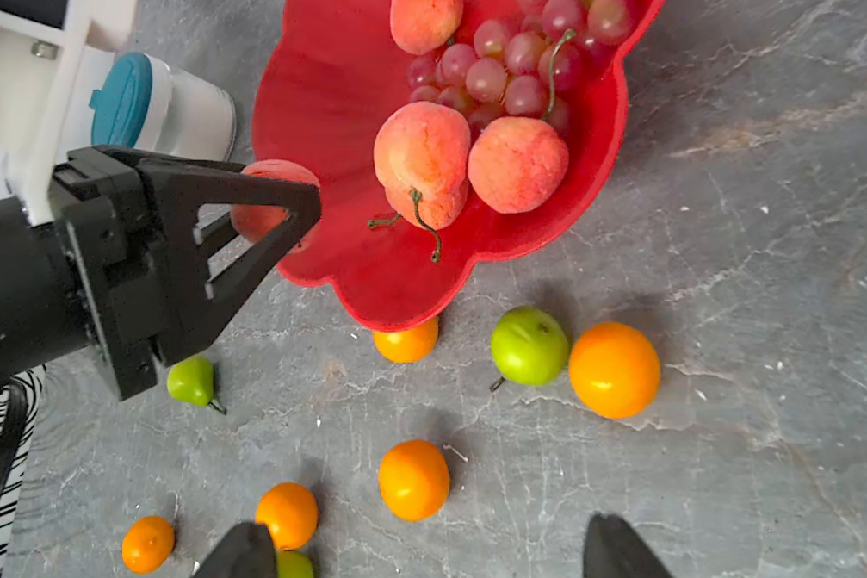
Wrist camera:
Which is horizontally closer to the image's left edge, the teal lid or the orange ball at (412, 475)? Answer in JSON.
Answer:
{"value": "the teal lid"}
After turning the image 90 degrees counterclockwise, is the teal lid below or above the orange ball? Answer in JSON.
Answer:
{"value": "below"}
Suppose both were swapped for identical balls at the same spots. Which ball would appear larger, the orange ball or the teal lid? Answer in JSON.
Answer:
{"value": "the orange ball"}
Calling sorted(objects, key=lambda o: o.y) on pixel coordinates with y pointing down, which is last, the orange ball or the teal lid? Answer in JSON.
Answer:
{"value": "the orange ball"}
